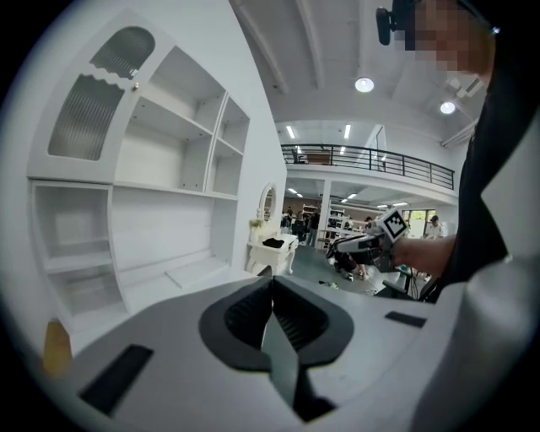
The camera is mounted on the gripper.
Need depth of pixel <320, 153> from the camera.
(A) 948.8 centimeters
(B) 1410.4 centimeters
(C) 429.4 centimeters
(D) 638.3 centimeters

(C)

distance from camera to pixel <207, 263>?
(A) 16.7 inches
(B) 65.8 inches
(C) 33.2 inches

(C)

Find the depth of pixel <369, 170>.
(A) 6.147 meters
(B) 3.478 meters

(B)

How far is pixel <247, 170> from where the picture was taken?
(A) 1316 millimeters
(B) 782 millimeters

(A)

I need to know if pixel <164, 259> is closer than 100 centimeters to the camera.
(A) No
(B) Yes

(B)

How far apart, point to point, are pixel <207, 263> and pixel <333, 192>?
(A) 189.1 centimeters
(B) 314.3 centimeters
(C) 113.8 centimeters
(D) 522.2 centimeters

(D)

